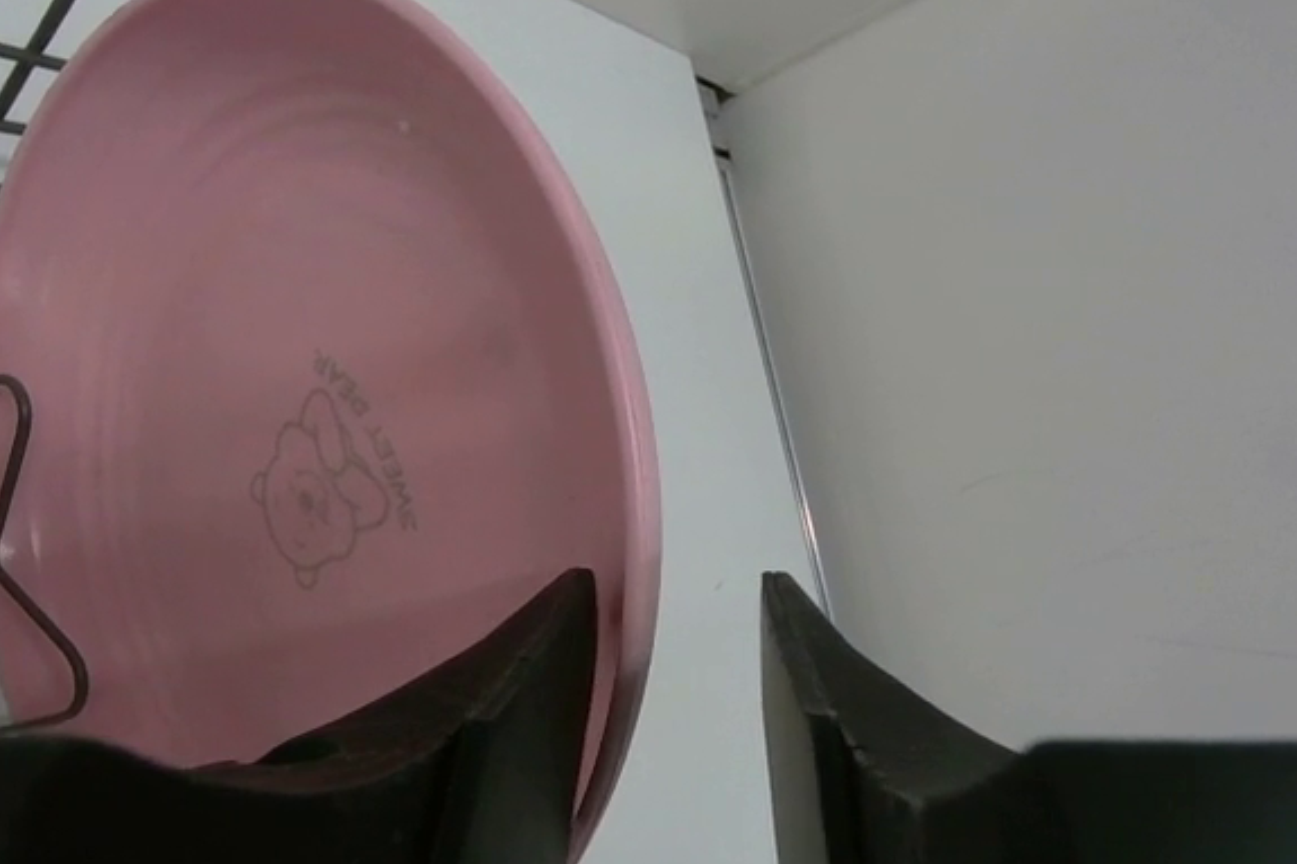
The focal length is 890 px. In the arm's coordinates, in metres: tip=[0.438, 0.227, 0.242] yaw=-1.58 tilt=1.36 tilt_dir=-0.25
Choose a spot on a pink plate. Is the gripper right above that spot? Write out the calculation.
Pink plate: pixel (296, 294)
Where the gripper would land: (171, 701)
Offset right in the picture ~ -0.047 m (measured in the arm's xy plane; from this camera angle, the point appears right of the landing spot)
Offset up in the picture ~ 0.064 m
Picture right, in the arm's axes = (cos(yaw), sin(yaw)) = (cos(-1.58), sin(-1.58)) = (-0.009, -1.000)
Picture up, in the arm's axes = (-sin(yaw), cos(yaw)) = (1.000, -0.009)
Move = offset right * picture right + offset up * picture up = -0.047 * (-0.009, -1.000) + 0.064 * (1.000, -0.009) = (0.064, 0.046) m
Target = tip + move = (0.438, 0.227) + (0.064, 0.046) = (0.502, 0.273) m
Distance to move = sqrt(0.064**2 + 0.046**2) = 0.079 m
Lined up (within 0.02 m)? 0.079 >= 0.02, so no
